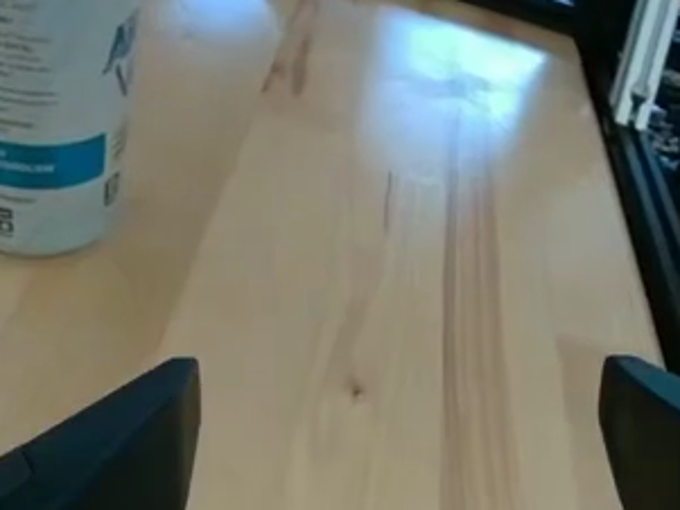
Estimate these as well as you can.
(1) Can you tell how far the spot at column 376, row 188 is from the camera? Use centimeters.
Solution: 32.4 cm or so.
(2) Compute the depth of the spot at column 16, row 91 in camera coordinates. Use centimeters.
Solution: Roughly 19.5 cm from the viewpoint.
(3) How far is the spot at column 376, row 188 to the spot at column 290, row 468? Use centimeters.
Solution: That's roughly 14.7 cm.
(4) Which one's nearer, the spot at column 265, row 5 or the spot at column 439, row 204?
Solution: The spot at column 439, row 204 is nearer.
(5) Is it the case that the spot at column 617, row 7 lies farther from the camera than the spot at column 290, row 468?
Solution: yes
